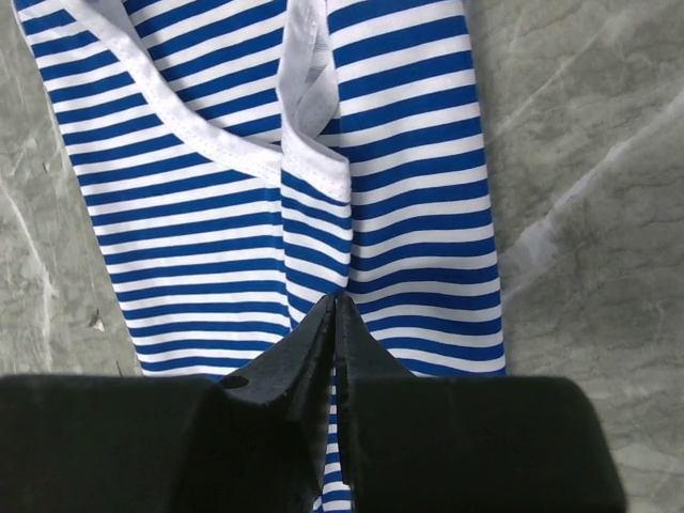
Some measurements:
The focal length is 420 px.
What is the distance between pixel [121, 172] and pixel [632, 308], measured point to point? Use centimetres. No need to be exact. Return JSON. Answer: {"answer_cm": 21}
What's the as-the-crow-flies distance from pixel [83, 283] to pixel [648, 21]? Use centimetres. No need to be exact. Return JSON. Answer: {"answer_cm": 27}
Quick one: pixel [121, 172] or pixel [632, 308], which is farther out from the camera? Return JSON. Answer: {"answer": "pixel [121, 172]"}
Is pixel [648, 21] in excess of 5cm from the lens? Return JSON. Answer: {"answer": true}
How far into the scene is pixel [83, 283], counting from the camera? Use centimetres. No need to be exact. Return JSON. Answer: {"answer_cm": 23}
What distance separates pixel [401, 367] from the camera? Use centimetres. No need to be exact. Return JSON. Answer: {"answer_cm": 9}
